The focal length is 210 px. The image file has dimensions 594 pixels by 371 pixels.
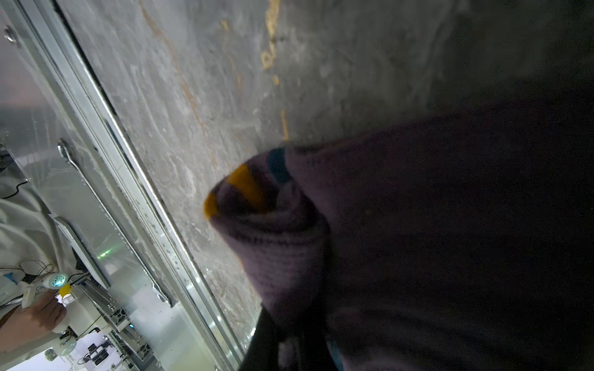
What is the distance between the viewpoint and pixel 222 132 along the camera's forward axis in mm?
88

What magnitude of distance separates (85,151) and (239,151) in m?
0.165

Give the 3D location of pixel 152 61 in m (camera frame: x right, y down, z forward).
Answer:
(-0.060, -0.050, 0.093)

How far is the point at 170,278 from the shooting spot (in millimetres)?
203

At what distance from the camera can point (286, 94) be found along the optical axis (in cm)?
6.6

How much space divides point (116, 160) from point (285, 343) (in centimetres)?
16.8

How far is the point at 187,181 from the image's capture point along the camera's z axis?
120mm

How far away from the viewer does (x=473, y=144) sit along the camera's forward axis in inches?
1.80

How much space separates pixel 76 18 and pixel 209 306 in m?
0.205

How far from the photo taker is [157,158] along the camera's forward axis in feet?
0.414

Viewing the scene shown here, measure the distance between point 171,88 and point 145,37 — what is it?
0.021m

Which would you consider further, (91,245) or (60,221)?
(60,221)

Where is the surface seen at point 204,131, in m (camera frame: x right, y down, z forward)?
(-0.037, -0.021, 0.094)

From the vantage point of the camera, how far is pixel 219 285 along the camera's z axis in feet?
0.517

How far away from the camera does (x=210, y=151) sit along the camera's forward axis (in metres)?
0.097

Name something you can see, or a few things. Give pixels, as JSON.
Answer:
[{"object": "purple sock", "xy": [282, 254]}]

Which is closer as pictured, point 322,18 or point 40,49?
point 322,18

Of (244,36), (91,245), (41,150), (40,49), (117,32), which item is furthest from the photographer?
(91,245)
